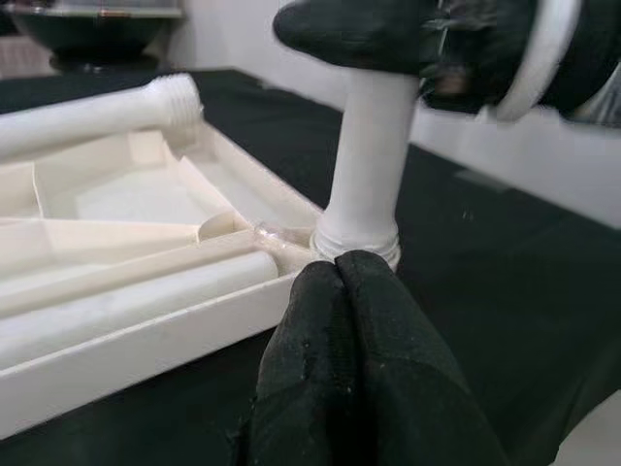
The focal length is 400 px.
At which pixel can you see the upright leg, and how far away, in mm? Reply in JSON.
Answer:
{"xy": [369, 165], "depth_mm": 220}

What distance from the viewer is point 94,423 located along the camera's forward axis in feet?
0.61

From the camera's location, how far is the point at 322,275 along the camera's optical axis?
8.7cm

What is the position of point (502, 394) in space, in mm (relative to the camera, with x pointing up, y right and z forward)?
(-95, 111, 230)

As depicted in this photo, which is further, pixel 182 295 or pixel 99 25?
pixel 99 25

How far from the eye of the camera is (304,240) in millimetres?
270

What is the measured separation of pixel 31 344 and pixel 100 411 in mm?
46

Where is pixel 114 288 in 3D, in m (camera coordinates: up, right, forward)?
(-0.032, -0.115, 0.225)

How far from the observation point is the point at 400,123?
0.21 meters

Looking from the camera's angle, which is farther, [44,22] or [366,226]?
[44,22]

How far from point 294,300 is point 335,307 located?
0.46 inches

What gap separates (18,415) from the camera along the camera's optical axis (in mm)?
173

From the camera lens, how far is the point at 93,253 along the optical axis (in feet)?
0.93

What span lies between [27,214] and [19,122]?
0.08m

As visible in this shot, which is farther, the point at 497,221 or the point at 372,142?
the point at 497,221

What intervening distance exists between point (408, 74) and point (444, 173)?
33.0 cm

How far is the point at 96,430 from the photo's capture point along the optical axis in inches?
7.28

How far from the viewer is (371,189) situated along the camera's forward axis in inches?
8.95
